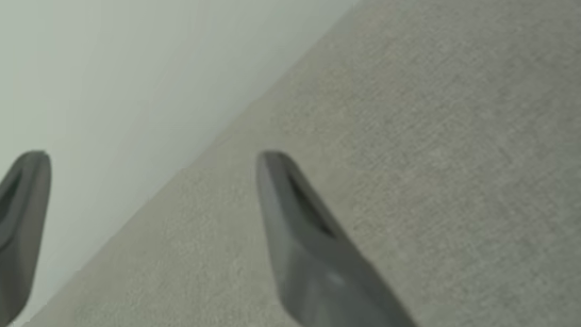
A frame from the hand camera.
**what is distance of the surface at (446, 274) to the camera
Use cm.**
23.0 centimetres

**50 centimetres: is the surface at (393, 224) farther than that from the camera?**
nope

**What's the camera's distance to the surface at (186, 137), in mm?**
693 millimetres

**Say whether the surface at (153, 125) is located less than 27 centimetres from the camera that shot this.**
nope

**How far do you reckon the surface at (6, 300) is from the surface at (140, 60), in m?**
0.580 metres

